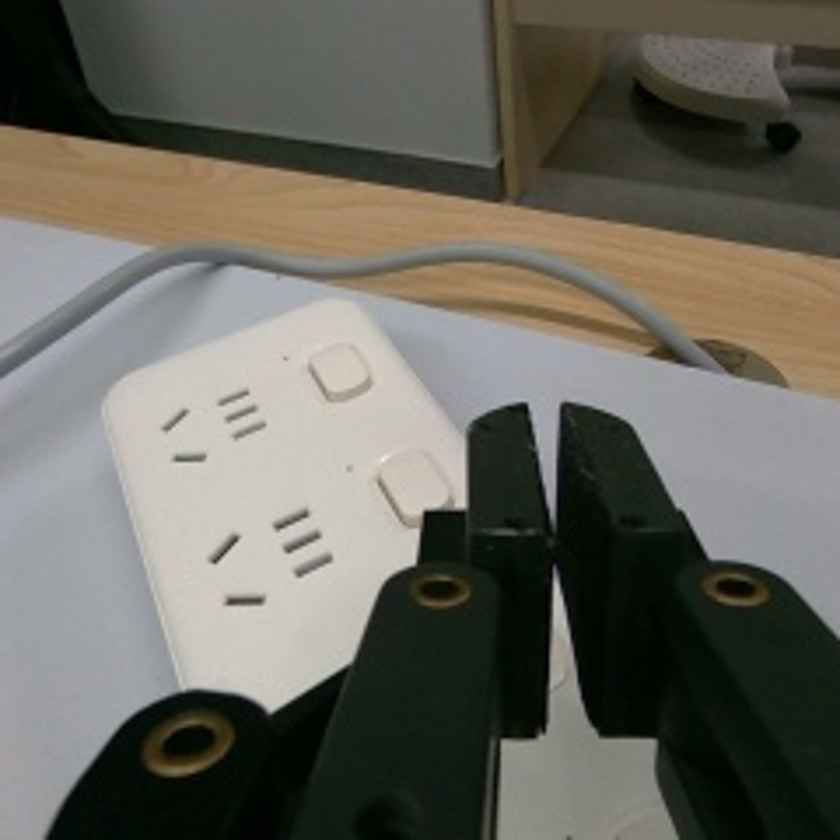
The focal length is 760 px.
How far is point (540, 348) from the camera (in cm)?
23.0
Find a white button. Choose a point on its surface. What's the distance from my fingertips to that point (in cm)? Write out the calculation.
Where the fingertips would meet: pixel (538, 463), depth ≈ 11.2 cm
White button: pixel (414, 488), depth ≈ 15.7 cm
Forward = object depth - fingertip depth = 15.7 - 11.2 = 4.5 cm
Right of the fingertips ≈ -2.2 cm
Down from the fingertips ≈ 0.8 cm
Straight-line distance = sqrt(forward^2 + right^2 + down^2) = sqrt(4.5^2 + (-2.2)^2 + 0.8^2) = 5.1 cm
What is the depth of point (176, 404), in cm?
18.2
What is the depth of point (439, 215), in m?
0.326
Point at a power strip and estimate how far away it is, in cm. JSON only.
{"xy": [285, 439], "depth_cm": 17.1}
